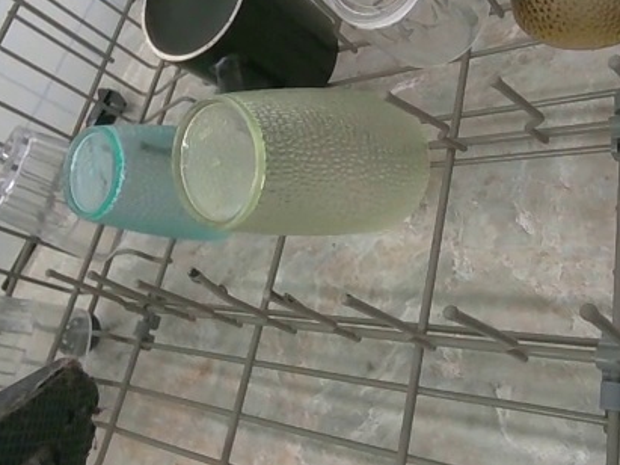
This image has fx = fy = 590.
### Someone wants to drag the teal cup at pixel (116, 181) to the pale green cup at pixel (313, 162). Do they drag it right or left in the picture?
right

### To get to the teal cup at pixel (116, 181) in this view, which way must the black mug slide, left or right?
left

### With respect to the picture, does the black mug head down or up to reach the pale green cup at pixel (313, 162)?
down

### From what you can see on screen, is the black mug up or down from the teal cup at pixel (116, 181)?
up

